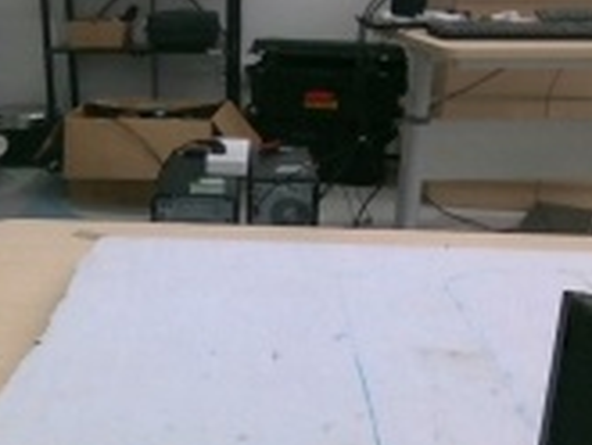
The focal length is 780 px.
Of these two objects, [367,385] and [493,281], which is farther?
[493,281]

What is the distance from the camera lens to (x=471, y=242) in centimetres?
51.0

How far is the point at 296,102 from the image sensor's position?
9.673 feet

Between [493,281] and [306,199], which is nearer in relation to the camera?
[493,281]

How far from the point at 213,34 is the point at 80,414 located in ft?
9.75

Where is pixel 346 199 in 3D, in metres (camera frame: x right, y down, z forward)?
(0.171, -0.079, 2.904)

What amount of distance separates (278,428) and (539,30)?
1436mm

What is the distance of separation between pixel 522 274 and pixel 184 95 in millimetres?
3007

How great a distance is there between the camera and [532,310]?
0.38m

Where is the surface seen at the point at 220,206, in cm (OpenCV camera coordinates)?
(-15.2, -3.0, 153.9)

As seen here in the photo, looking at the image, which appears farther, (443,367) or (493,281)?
(493,281)

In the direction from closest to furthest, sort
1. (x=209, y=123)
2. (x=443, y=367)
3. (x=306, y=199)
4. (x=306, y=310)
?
(x=443, y=367), (x=306, y=310), (x=306, y=199), (x=209, y=123)

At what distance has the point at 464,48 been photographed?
57.33 inches

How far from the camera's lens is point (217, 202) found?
154.0 cm

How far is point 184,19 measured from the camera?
3.12m

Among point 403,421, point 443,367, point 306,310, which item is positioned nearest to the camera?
point 403,421

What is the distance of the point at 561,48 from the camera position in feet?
4.80

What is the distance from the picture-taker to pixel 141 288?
0.38m

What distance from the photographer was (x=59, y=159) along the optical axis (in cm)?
298.4

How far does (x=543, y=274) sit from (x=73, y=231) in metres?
0.28

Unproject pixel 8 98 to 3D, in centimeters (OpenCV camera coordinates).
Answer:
(-125.5, -54.4, 332.8)

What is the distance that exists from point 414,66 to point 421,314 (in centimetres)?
159.5

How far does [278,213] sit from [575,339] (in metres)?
1.68
